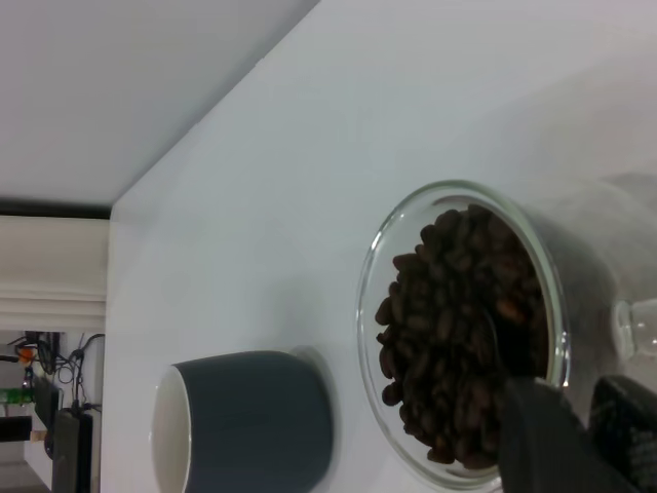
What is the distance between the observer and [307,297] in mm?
404

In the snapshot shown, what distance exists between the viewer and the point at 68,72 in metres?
0.510

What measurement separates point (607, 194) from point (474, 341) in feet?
0.261

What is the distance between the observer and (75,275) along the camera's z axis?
35.53 inches

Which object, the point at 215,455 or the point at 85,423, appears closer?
the point at 215,455

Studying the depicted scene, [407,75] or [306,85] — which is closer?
[407,75]

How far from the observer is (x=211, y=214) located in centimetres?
56.3

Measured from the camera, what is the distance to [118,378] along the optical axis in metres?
0.829

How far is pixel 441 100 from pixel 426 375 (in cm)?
15.5

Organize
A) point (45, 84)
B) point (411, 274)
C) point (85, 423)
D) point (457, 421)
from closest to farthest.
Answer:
point (457, 421) < point (411, 274) < point (45, 84) < point (85, 423)

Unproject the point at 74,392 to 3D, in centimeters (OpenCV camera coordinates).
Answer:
(-58.2, 33.0, 147.6)

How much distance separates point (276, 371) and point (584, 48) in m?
0.233

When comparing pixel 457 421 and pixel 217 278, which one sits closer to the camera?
pixel 457 421

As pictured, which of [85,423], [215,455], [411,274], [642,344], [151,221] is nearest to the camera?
[642,344]

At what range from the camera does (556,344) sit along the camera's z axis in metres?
0.165

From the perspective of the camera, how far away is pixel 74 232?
35.80 inches

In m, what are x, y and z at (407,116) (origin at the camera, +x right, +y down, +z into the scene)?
(0.044, -0.070, 0.324)

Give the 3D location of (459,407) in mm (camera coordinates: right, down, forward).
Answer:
(40, 45, 183)

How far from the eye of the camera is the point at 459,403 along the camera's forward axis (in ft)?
0.602

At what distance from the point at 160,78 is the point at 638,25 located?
0.398 m

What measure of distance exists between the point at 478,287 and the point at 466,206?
0.102 feet

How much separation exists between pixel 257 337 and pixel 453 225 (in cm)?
28.3

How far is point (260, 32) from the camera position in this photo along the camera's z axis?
45.2 cm
